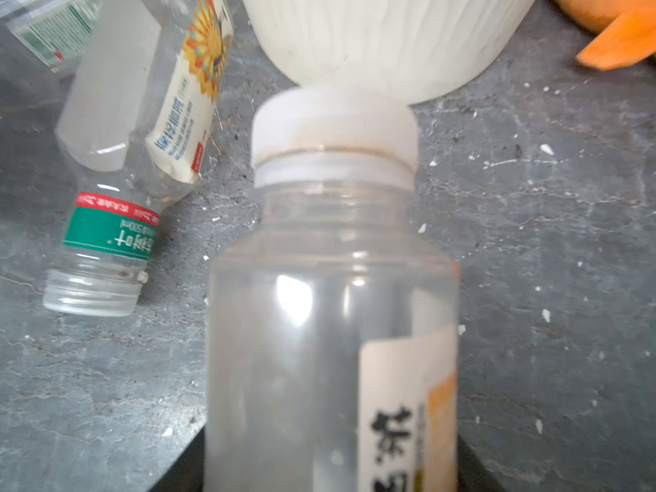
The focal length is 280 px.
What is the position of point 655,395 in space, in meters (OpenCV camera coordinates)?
(0.178, 0.076, 0.149)

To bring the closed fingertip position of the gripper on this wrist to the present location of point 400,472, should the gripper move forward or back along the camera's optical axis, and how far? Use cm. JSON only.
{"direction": "back", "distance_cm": 4.3}

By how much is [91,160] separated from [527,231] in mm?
252

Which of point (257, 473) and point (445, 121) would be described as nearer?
point (257, 473)

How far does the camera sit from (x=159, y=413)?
0.537 feet

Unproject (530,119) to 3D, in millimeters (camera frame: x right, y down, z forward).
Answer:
(143, -84, 194)

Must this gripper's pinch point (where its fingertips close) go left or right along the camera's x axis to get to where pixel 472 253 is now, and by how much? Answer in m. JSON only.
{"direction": "right", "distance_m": 0.092}

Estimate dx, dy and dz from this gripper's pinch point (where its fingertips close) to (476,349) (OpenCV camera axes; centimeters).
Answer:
(8.7, 0.6, 6.6)

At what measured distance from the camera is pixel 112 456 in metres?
0.160

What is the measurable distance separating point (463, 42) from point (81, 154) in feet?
0.700

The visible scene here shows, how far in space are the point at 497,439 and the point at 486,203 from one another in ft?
0.424

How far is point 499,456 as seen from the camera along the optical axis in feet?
0.482

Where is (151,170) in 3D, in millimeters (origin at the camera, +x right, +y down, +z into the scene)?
(-99, -40, 156)

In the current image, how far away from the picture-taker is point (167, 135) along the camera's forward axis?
15.6cm

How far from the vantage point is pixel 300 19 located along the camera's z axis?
0.501ft

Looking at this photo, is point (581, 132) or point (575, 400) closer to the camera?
point (575, 400)

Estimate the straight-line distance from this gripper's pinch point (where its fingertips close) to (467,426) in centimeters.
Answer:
10.5

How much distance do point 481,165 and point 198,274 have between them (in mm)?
203

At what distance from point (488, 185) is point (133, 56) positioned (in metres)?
0.225

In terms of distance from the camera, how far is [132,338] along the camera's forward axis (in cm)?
17.6

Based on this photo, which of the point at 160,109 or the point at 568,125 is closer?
the point at 160,109

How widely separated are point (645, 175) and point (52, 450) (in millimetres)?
401

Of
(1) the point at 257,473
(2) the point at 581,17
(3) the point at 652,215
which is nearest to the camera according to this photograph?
(1) the point at 257,473

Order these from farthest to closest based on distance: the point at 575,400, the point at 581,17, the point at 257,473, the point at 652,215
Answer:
the point at 581,17, the point at 652,215, the point at 575,400, the point at 257,473

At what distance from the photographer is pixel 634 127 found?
0.613ft

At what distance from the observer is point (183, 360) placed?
170 mm

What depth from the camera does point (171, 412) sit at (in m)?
0.163
